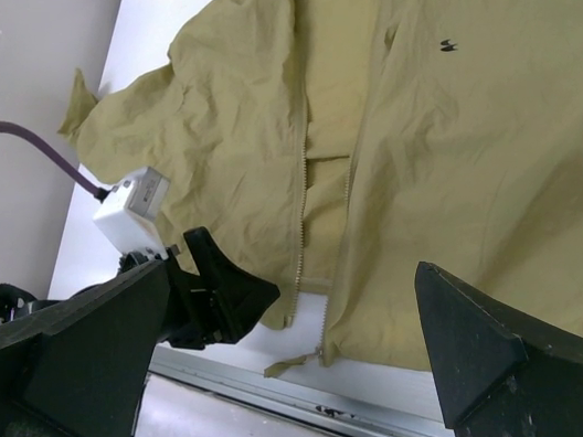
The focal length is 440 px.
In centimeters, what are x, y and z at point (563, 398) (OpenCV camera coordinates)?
(4.0, 2.7, 6.2)

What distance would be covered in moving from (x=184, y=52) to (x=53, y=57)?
1.190 ft

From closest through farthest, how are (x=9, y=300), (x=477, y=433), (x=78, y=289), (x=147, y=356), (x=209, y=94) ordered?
(x=477, y=433) < (x=147, y=356) < (x=9, y=300) < (x=209, y=94) < (x=78, y=289)

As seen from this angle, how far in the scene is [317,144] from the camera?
481mm

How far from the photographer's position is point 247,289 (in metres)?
0.387

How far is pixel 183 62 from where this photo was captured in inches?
26.36

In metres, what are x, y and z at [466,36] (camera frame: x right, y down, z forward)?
(0.163, -0.169, 0.393)

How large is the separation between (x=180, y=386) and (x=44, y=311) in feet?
1.543

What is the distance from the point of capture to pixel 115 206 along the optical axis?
328 mm

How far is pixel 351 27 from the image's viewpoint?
49.9 centimetres

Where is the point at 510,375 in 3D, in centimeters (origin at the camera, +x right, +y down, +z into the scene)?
(4.1, 3.0, 7.9)

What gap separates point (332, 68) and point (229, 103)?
6.33 inches

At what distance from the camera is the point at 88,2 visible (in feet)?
3.000

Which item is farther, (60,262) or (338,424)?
(60,262)

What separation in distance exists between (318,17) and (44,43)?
60.5 centimetres

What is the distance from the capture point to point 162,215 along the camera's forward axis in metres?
0.572

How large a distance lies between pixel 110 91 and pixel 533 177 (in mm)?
783

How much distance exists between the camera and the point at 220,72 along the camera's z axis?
2.028 ft

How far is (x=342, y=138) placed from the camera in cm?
46.4

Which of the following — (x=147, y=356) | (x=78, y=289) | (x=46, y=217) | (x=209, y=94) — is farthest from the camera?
(x=46, y=217)

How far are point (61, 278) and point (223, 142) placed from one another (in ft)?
1.412

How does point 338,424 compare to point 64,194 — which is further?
point 64,194

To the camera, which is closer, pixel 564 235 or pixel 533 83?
pixel 564 235
